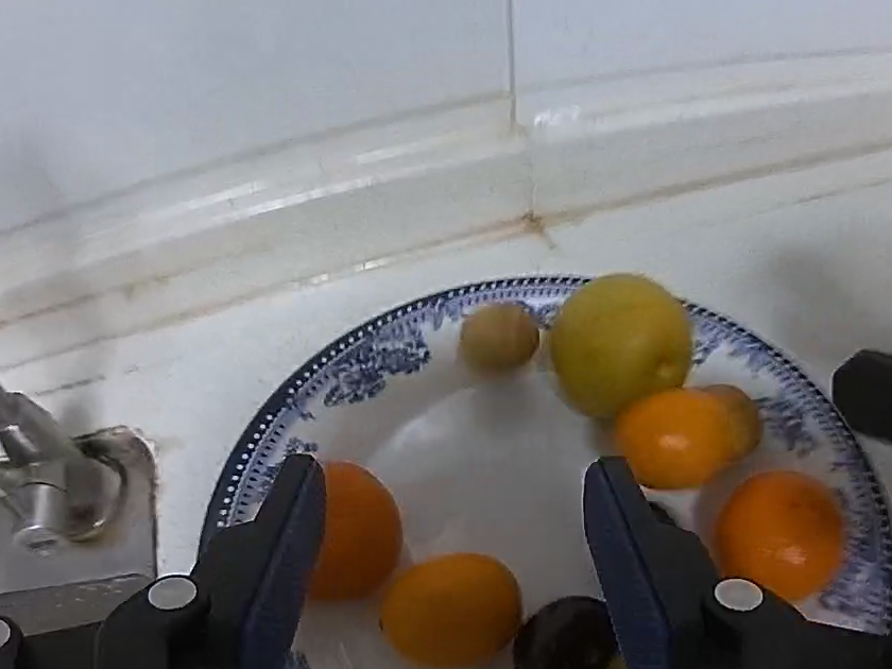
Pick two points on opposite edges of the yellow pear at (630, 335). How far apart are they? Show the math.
Real span: about 4.7 cm
Opposite edges: (555, 376), (685, 306)
Span in the image = sqrt((685 - 555)^2 + (376 - 306)^2) = 148 px
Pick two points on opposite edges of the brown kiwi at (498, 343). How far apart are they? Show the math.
Real span: about 2.6 cm
Opposite edges: (495, 303), (501, 375)
Span in the image = sqrt((501 - 495)^2 + (375 - 303)^2) = 72 px
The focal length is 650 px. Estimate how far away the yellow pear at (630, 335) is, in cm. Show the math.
Depth = focal length * real span / span in the image = 650 * 4.7 / 148 = 20.6 cm
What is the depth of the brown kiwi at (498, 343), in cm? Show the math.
Depth = focal length * real span / span in the image = 650 * 2.6 / 72 = 23.5 cm
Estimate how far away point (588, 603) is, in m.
0.151
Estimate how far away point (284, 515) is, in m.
0.097
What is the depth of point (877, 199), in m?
0.302
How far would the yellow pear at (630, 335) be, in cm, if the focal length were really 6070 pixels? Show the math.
Depth = focal length * real span / span in the image = 6070 * 4.7 / 148 = 192.8 cm
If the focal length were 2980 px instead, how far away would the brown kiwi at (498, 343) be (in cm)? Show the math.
Depth = focal length * real span / span in the image = 2980 * 2.6 / 72 = 107.6 cm
